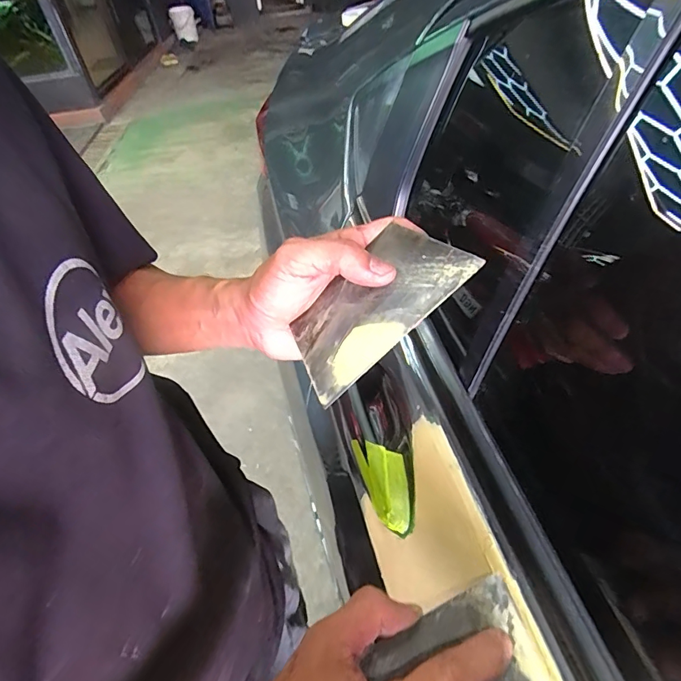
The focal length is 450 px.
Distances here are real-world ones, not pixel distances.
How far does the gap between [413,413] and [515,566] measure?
139 mm

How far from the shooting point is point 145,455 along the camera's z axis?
10.39 inches

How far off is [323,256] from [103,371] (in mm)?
139

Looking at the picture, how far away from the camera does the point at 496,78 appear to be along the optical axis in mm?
1188

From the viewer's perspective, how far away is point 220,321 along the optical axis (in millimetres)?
341

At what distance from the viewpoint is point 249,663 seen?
361 mm

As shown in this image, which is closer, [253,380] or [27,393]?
[27,393]

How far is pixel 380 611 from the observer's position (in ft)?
0.84

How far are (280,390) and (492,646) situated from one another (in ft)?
4.79

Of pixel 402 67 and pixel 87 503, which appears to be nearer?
pixel 87 503

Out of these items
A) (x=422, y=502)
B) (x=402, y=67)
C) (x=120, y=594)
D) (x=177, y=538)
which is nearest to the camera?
(x=120, y=594)

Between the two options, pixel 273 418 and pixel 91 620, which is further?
pixel 273 418

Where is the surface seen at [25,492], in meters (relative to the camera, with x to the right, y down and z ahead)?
(-0.143, 0.069, 0.202)

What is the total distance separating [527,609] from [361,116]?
1.673 feet

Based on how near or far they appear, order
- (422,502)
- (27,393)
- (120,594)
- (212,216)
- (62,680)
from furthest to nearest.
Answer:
(212,216)
(422,502)
(120,594)
(62,680)
(27,393)

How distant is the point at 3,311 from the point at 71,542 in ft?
0.40

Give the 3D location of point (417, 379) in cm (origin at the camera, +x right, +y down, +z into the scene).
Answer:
(6.6, 3.4, 38.7)

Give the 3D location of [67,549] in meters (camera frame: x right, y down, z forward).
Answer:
(-0.138, 0.106, 0.226)

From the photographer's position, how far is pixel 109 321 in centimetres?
25.3

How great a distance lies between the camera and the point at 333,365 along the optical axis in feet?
0.90

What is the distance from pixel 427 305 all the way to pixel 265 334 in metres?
0.12

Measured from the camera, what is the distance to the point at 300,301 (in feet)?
0.98

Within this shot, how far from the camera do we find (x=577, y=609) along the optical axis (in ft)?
0.84
